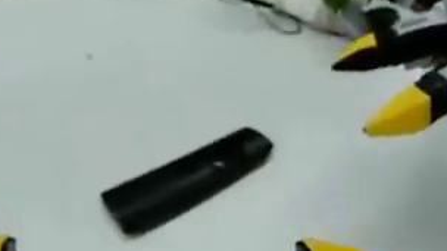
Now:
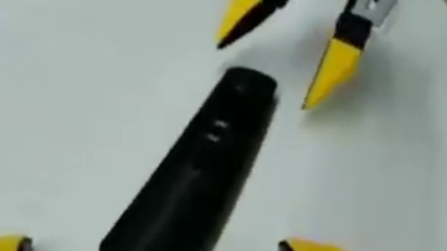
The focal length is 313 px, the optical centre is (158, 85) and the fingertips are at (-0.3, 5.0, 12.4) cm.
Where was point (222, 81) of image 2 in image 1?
[235, 133]
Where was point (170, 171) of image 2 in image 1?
[172, 171]
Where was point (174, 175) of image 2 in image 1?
[178, 173]
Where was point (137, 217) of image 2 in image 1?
[137, 188]
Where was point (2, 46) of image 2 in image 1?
[101, 74]
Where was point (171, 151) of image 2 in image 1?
[179, 159]
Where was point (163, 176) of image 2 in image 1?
[169, 170]
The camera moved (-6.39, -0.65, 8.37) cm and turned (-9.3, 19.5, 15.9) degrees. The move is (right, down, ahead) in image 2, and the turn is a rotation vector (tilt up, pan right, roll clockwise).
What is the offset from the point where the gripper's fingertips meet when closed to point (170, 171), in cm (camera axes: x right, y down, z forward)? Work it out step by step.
Match in image 1: (172, 171)
Lens distortion: small
Without the rotation = (172, 171) rotated by (9.3, -19.5, -15.9) degrees = (82, 128)
Shift in x = 82 - 170 = -88 px
Pixels from centre = 82 - 158 = -76 px
Depth = (focal length × move right - pixels from centre × move ahead) / shift = (313 × (-6.39) - (-76) × 8.37) / (-88) = (-2000.07 - (-636.12)) / (-88) = -1363.95 / (-88) = 15.5 cm
Right of the camera = (x - centre x) × depth / focal length = (170 - 158) × 15.5 / 313 = 0.6 cm
Down from the camera = (y - centre y) × depth / focal length = (171 - 85) × 15.5 / 313 = 4.3 cm
From the fingertips = (right, down, depth) - fingertips = (0.6, 4.3, 15.5) - (-0.3, 5.0, 12.4) = (0.9, -0.7, 3.1) cm
Between the fingers? no
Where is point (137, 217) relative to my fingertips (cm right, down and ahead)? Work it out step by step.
Match in image 1: (137, 188)
Lens distortion: small
Without the rotation = (137, 188) rotated by (9.3, -19.5, -15.9) degrees = (52, 156)
Shift in x = 52 - 137 = -85 px
Pixels from centre = 52 - 158 = -106 px
Depth = (focal length × move right - pixels from centre × move ahead) / shift = (313 × (-6.39) - (-106) × 8.37) / (-85) = (-2000.07 - (-887.22)) / (-85) = -1112.85 / (-85) = 13.1 cm
Right of the camera ≈ -0.9 cm
Down from the camera ≈ 5.9 cm
From the fingertips = (right, down, depth) - fingertips = (-0.9, 5.9, 13.1) - (-0.3, 5.0, 12.4) = (-0.6, 0.9, 0.7) cm
Between the fingers? maybe
